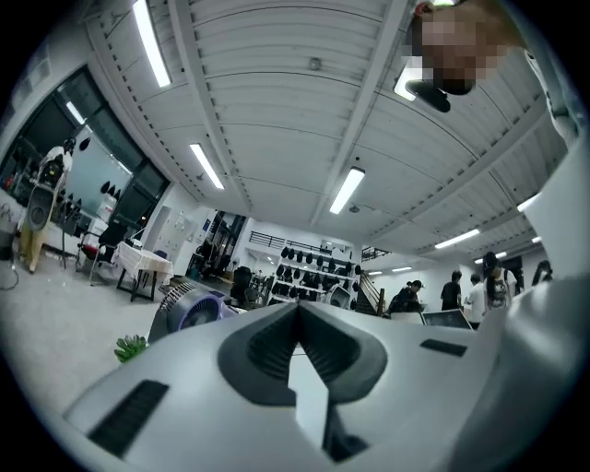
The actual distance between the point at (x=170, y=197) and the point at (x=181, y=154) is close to 1.23 m.
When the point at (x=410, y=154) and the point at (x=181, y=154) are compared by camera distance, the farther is the point at (x=181, y=154).
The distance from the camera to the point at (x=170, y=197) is 2.91 m.
